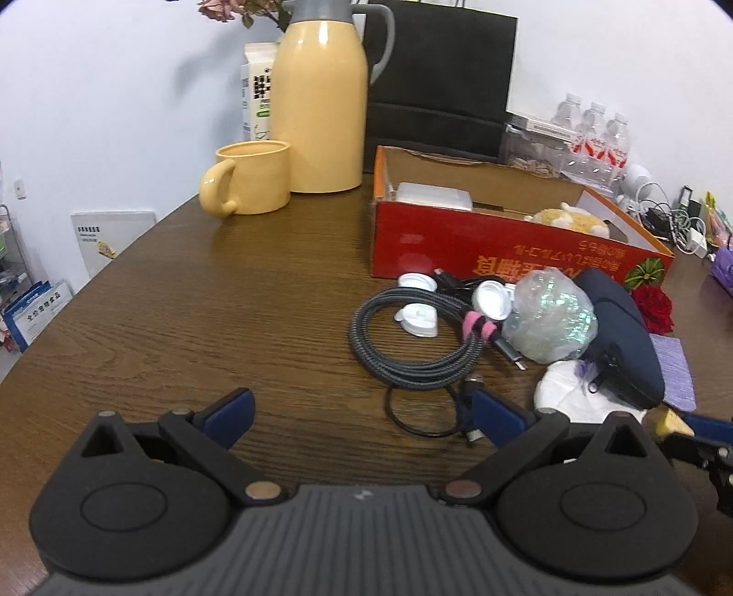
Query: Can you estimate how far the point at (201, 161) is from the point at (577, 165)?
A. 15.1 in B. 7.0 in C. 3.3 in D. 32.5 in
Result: D
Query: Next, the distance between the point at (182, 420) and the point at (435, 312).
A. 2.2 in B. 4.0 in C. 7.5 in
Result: C
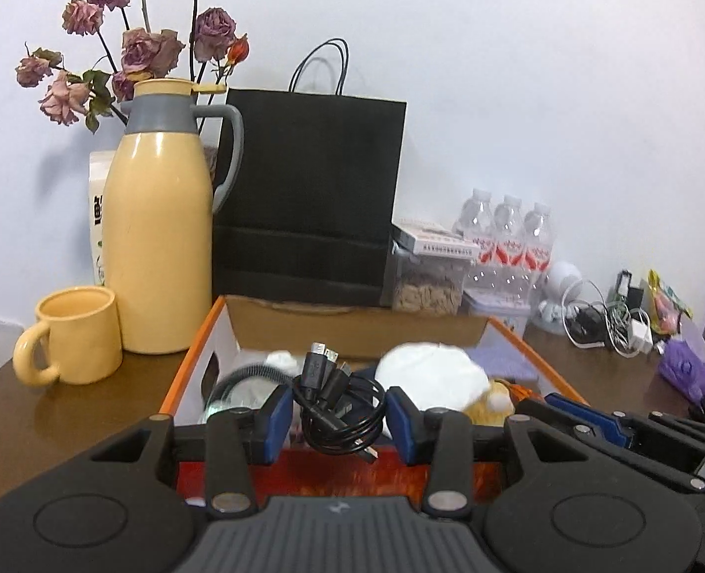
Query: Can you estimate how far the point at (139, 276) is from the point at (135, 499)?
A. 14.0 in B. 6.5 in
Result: A
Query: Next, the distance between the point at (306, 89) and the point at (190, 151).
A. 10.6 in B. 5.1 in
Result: A
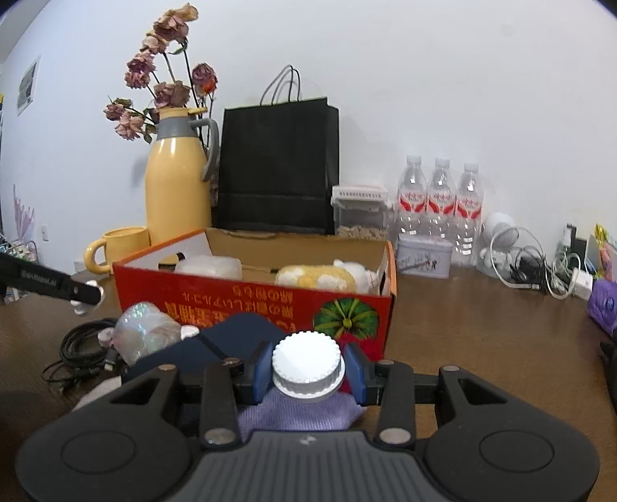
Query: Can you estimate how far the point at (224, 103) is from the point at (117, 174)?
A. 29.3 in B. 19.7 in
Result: B
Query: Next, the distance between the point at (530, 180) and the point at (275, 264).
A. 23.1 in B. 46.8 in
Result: A
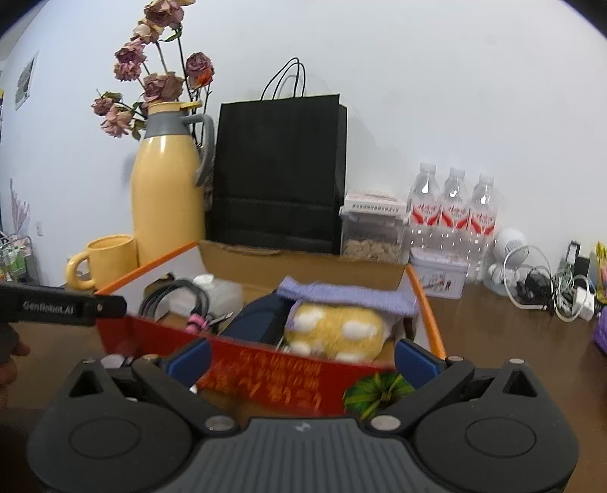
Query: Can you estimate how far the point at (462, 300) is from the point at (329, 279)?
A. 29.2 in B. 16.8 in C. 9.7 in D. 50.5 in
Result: C
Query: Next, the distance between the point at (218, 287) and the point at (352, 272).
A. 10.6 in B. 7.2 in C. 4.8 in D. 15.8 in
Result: B
